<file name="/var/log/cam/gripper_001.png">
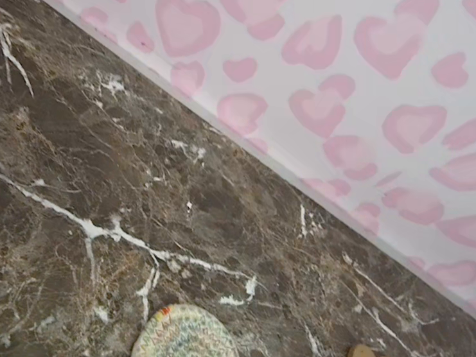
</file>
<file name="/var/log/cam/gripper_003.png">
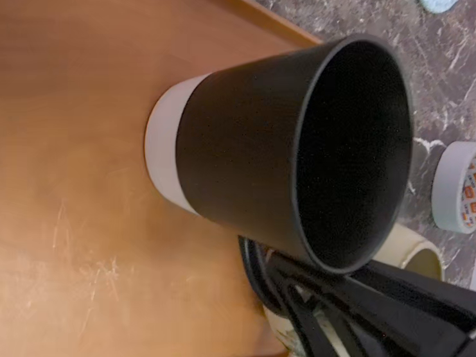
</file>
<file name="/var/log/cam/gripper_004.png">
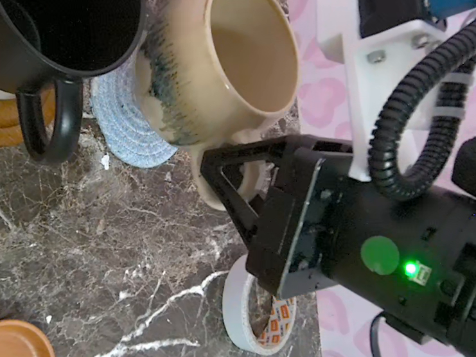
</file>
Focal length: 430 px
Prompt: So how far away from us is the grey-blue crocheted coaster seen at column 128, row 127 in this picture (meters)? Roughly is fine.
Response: 0.34 meters.

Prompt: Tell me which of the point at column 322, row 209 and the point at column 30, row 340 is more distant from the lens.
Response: It would be the point at column 30, row 340.

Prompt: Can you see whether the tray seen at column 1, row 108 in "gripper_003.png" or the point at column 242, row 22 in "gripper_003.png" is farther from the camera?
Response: The point at column 242, row 22 in "gripper_003.png" is further away.

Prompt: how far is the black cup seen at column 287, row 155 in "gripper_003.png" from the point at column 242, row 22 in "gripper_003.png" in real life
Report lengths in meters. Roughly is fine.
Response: The distance is about 0.14 meters.

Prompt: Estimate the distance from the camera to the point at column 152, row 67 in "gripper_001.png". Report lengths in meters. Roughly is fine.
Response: 0.50 meters.

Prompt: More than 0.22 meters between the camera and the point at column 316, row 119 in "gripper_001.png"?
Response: yes

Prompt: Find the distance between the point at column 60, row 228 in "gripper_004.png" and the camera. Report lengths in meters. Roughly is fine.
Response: It's 0.29 meters away.

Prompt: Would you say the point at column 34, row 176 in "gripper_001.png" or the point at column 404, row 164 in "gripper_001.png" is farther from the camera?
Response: The point at column 404, row 164 in "gripper_001.png" sits farther back.

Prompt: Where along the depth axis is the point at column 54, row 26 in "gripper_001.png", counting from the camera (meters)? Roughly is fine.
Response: It's 0.43 meters away.

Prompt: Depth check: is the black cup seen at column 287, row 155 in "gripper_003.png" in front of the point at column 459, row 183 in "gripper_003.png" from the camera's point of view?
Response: yes

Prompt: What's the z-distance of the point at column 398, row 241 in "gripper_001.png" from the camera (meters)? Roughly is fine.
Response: 0.66 meters.

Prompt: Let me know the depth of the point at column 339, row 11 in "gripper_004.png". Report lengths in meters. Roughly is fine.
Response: About 0.22 meters.

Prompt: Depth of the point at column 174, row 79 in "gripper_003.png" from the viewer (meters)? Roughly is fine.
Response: I'd say 0.24 meters.

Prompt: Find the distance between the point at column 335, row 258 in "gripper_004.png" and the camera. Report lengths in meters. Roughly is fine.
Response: Roughly 0.21 meters.

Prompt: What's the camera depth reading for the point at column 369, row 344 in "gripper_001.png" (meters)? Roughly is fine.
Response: I'd say 0.52 meters.

